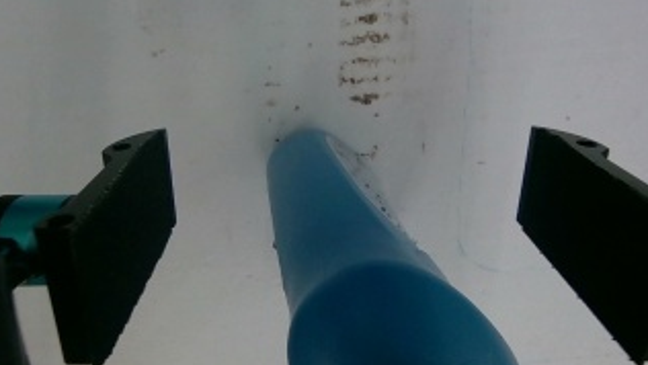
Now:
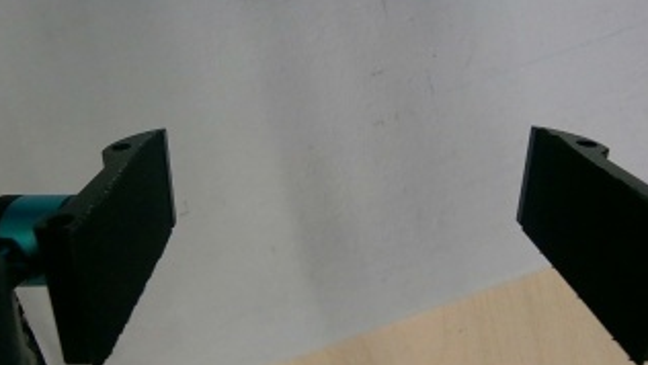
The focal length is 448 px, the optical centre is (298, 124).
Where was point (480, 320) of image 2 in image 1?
out of view
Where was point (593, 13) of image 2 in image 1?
[522, 344]
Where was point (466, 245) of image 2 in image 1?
out of view
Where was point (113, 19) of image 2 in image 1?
hidden
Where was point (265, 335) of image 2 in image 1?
out of view
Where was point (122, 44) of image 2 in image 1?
hidden
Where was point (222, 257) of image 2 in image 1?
out of view
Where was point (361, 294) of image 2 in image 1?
out of view
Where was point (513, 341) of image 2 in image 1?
out of view
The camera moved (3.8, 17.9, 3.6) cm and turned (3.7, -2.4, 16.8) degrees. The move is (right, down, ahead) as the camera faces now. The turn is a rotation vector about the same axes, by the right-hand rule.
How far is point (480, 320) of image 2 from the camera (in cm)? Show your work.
Same point in image 1: out of view, so can't triangulate
Depth by eye: about 27.9 cm
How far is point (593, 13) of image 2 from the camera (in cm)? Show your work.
Same point in image 1: (522, 344)
Lens distortion: small
Corrected for the turn = (522, 344) rotated by (-3.7, 2.4, -16.8) degrees = (615, 305)
Shift in y = 305 - 13 = 292 px
Pixels from centre = 305 - 124 = 181 px
Depth = (focal length * move down - pixels from centre * move ahead) / shift = (448 * 17.9 - 181 * 3.6) / 292 = (8019.2 - 651.6) / 292 = 7367.6 / 292 = 25.2 cm
